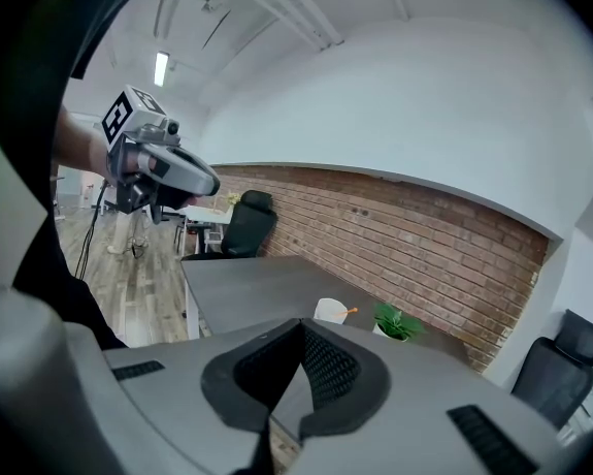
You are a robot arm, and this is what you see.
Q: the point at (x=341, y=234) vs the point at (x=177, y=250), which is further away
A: the point at (x=177, y=250)
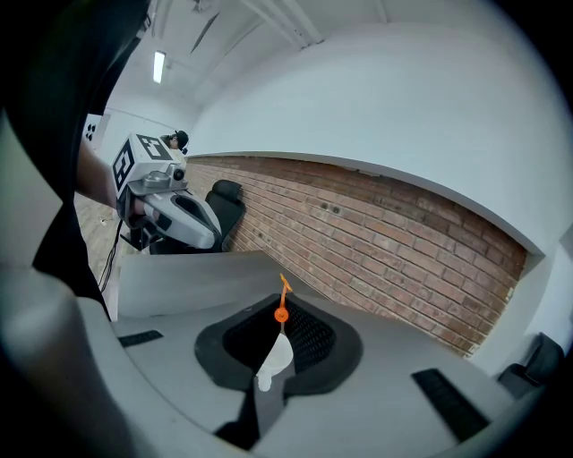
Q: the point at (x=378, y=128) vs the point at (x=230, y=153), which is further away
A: the point at (x=230, y=153)
